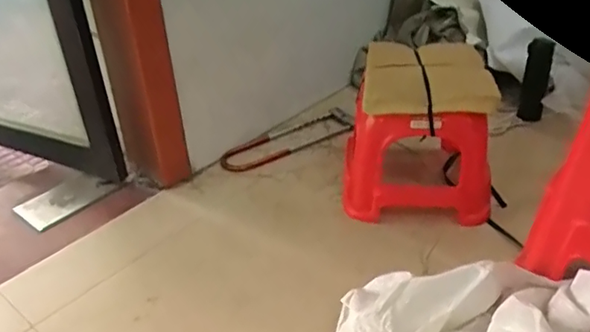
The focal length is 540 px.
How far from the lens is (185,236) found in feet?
3.609

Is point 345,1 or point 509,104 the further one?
point 345,1

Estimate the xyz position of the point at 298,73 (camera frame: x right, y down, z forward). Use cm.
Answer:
(1.0, -28.3, 166.1)

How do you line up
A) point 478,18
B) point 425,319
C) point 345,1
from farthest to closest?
point 345,1 > point 478,18 > point 425,319

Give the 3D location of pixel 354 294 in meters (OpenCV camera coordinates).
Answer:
(0.095, 0.205, 0.871)

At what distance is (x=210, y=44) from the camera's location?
4.271ft

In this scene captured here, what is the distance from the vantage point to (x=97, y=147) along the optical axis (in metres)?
1.344

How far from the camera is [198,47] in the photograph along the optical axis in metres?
1.254

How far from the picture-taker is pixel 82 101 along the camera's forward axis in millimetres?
1154

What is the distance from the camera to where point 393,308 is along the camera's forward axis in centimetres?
81.4

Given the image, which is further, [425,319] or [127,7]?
[127,7]

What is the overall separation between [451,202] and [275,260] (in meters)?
0.368

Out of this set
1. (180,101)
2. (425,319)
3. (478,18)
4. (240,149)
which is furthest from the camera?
(478,18)

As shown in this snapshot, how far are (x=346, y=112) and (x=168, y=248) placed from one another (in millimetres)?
651

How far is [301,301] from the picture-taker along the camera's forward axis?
1.011 m

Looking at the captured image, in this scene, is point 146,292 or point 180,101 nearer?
point 146,292

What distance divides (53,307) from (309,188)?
1.869 ft

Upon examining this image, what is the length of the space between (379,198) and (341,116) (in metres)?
0.442

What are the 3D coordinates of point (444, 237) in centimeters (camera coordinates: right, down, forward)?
(29.4, 14.0, 107.3)

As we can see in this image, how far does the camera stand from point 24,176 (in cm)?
142.0

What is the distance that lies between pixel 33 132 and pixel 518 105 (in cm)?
130.2

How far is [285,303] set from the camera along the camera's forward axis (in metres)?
1.004

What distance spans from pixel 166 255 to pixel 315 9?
3.205 ft
